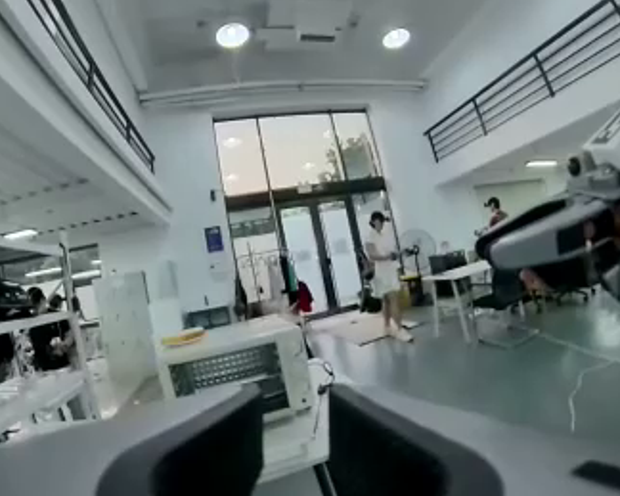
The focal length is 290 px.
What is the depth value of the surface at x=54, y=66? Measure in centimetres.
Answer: 121.4 centimetres
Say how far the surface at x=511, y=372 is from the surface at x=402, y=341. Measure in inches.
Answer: 59.4 inches
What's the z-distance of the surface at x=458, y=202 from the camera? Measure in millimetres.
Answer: 6295 millimetres
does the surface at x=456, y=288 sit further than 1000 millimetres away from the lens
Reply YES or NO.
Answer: YES
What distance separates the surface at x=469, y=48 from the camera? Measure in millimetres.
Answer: 4615 millimetres
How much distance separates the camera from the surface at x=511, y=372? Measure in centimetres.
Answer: 195.8 centimetres
